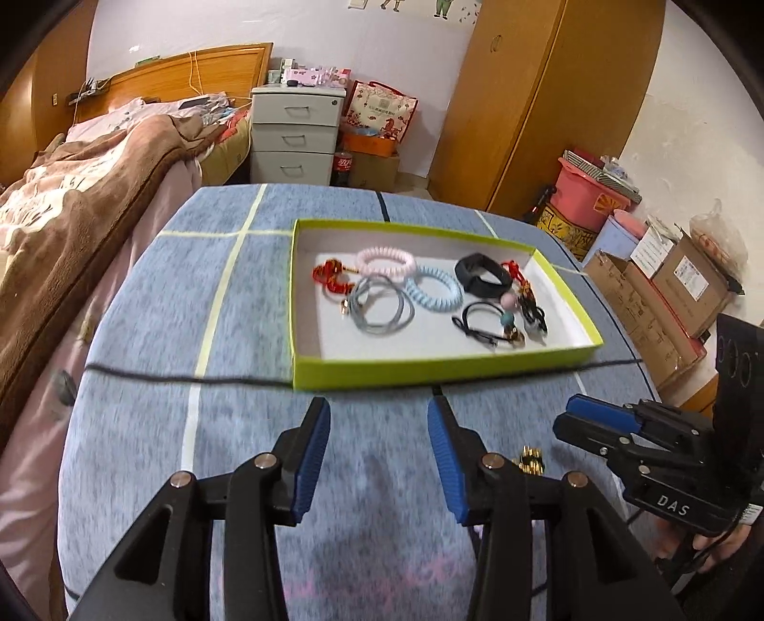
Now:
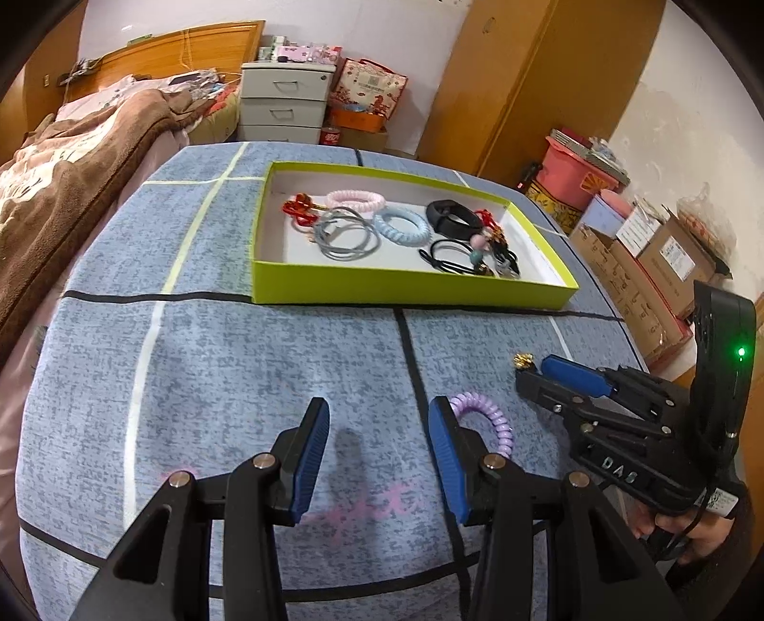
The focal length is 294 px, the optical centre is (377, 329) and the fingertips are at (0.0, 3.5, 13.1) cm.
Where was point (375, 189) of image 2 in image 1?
[403, 246]
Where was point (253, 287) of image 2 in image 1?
[293, 377]
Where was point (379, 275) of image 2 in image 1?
[421, 365]
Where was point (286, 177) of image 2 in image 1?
[312, 235]
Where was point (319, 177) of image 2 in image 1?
[347, 234]
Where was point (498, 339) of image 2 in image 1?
[527, 408]
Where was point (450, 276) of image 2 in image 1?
[486, 355]
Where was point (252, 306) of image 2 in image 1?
[293, 394]
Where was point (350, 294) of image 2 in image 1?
[391, 381]
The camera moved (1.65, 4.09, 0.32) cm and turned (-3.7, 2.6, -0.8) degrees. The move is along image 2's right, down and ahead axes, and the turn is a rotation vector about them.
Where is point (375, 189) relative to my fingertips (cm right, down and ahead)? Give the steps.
Match in image 1: (403, 246)
Lens distortion: too large to triangulate
Depth by eye ≈ 27.5 cm
Right of the camera ≈ -0.2 cm
Down from the camera ≈ -14.1 cm
From the fingertips = (right, down, depth) − fingertips = (-0.2, -14.1, 27.5) − (0.0, 3.5, 13.1) = (-0.2, -17.6, 14.4) cm
Is that point where the fingertips would close? no
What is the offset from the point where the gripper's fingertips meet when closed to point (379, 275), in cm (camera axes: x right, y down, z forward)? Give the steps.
Match in image 1: (421, 365)
Lens distortion: small
Without the rotation = (421, 365) rotated by (3.7, -2.6, 0.8) degrees = (407, 346)
Disparity in y = 346 − 275 = 71 px
Pixels from centre = 346 − 329 = 17 px
Depth = (focal length × move down − pixels from centre × move ahead) / disparity = (294 × 4.09 − 17 × 0.32) / 71 = (1202.46 − 5.44) / 71 = 1197.02 / 71 = 16.9 cm
Right of the camera = (x − centre x) × depth / focal length = (379 − 377) × 16.9 / 294 = 0.1 cm
Down from the camera = (y − centre y) × depth / focal length = (275 − 329) × 16.9 / 294 = -3.1 cm
From the fingertips = (right, down, depth) − fingertips = (0.1, -3.1, 16.9) − (0.0, 3.5, 13.1) = (0.1, -6.6, 3.8) cm
Is that point where the fingertips would close? no
